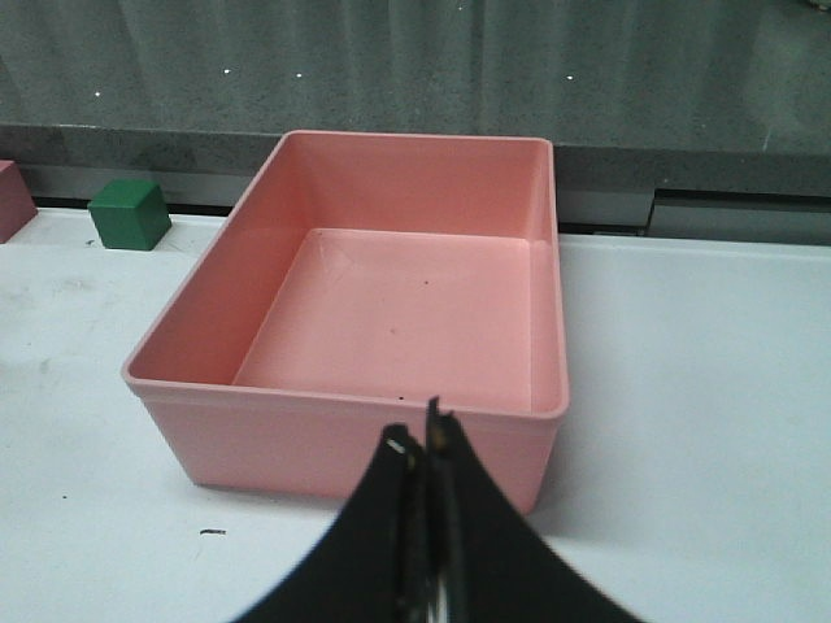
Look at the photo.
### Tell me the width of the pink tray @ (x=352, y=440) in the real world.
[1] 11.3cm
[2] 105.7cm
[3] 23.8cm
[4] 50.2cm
3

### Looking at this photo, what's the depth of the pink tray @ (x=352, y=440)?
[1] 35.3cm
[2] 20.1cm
1

